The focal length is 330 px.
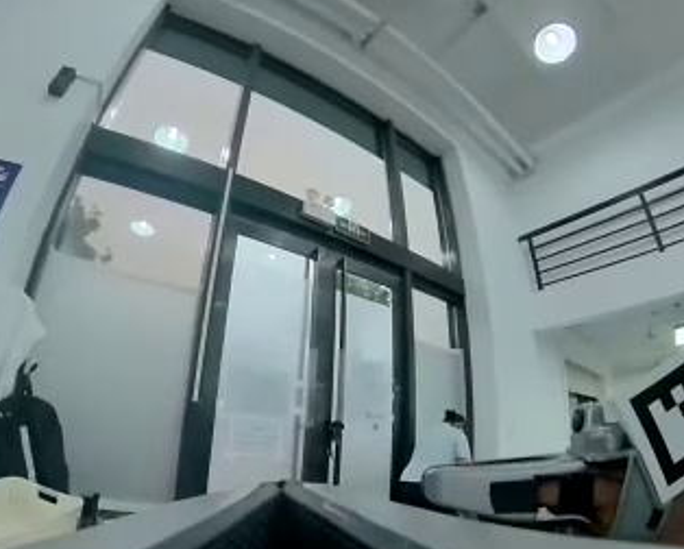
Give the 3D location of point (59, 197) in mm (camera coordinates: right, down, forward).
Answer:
(-1452, -471, 1349)

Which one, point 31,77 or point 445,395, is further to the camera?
point 445,395

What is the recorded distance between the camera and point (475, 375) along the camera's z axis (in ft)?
10.148

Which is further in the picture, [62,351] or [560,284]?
[560,284]

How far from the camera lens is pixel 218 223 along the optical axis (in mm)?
1890

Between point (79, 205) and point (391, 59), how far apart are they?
3.328 m

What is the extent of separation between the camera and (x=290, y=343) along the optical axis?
6.640 feet

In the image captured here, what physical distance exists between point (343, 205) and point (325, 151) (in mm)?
633

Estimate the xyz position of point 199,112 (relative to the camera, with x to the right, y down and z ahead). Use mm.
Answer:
(-1004, -1244, 2215)

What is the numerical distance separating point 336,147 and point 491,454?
315.4 centimetres

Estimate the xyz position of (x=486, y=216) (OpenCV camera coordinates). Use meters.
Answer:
(1.722, -0.702, 3.917)

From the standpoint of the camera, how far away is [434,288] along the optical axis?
323.2cm

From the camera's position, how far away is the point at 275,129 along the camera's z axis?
2636mm

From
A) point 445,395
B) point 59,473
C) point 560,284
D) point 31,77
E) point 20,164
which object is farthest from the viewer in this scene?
point 560,284

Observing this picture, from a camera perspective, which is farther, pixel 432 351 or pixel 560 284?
pixel 560 284

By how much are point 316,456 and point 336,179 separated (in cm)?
221.4

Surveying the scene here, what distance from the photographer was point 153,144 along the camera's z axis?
1782 mm

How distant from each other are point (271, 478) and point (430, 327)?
199.1 centimetres

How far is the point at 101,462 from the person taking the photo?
44.39 inches

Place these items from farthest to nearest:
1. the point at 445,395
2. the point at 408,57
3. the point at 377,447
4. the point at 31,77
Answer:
the point at 408,57 → the point at 445,395 → the point at 377,447 → the point at 31,77

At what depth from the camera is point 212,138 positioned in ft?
7.214

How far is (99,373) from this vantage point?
1.274 m

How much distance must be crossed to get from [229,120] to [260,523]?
2.745m
